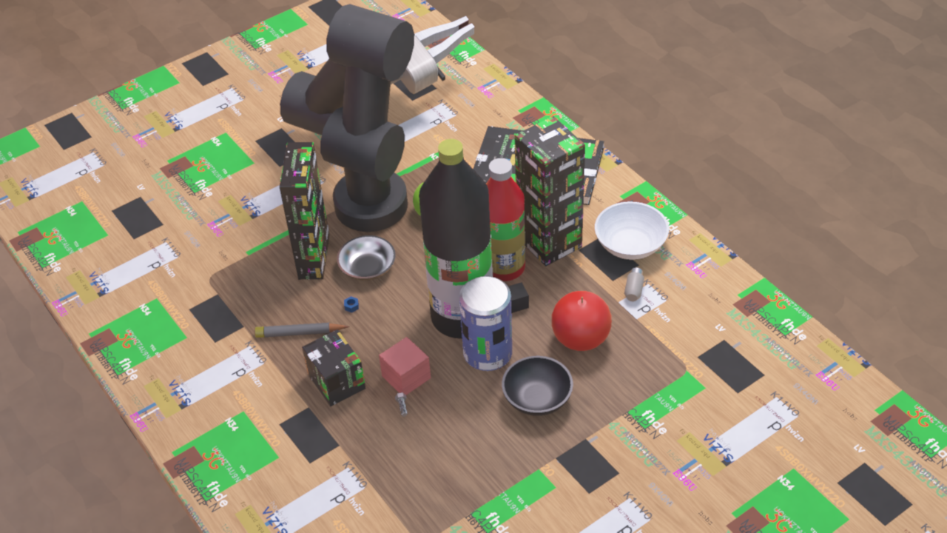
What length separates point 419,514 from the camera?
5.279 ft

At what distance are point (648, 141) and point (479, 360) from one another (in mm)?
1454

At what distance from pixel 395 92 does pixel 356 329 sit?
0.50 meters

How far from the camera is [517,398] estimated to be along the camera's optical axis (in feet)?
5.63

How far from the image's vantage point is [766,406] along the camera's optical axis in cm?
169.8

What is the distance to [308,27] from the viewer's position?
2.28 metres

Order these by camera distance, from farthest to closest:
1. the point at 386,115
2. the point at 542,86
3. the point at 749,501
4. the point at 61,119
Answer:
the point at 542,86, the point at 61,119, the point at 386,115, the point at 749,501

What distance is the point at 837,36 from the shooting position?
3.31m

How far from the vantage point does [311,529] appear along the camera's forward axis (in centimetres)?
160.1

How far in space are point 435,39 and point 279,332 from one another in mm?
558

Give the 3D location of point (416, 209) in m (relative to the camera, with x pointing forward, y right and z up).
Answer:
(1.928, -0.083, 0.083)

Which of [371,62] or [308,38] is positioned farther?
[308,38]

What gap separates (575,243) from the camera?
6.181 feet

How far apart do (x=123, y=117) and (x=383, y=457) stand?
812mm

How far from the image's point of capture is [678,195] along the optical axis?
2.95 metres

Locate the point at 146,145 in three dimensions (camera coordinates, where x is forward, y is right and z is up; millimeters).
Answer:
(2089, -519, 192)

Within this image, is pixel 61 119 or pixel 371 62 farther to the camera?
pixel 61 119
